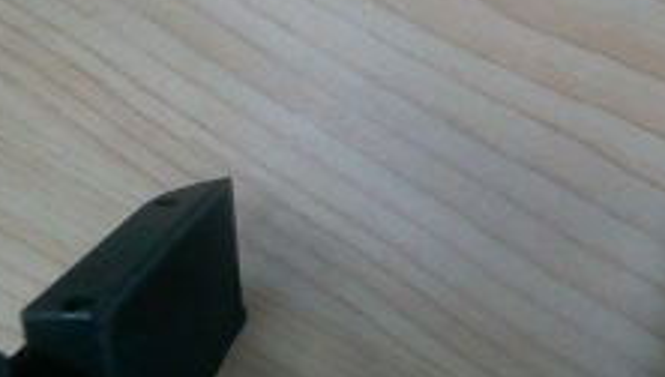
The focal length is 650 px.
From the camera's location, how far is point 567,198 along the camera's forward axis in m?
0.109

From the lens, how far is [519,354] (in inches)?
3.89

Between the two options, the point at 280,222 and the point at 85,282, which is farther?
the point at 280,222

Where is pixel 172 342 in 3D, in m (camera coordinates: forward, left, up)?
(0.076, 0.018, -0.017)

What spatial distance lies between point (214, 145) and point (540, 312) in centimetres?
6.5

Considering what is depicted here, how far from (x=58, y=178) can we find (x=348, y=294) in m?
0.057

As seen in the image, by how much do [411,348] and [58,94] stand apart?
0.273ft

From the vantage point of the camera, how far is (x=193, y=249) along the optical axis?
0.080 meters

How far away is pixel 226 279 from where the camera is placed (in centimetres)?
8.9

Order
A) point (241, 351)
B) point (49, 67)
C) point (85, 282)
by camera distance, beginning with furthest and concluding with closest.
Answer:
point (49, 67) → point (241, 351) → point (85, 282)

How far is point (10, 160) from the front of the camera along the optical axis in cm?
12.7

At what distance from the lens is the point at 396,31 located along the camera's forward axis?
0.424 feet

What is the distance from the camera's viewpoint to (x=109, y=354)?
6.5 cm

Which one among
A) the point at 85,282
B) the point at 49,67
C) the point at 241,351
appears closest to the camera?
the point at 85,282

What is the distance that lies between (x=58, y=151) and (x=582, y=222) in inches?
3.73

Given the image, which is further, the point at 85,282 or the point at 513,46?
the point at 513,46

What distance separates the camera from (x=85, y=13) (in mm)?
141

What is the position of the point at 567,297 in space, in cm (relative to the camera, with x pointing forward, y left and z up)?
(10.2, -3.8, -1.8)

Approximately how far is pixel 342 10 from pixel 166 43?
0.036 meters

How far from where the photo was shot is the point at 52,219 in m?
0.120

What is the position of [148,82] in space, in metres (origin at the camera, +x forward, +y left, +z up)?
(0.131, 0.035, 0.020)

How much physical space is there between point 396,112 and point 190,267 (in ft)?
0.182
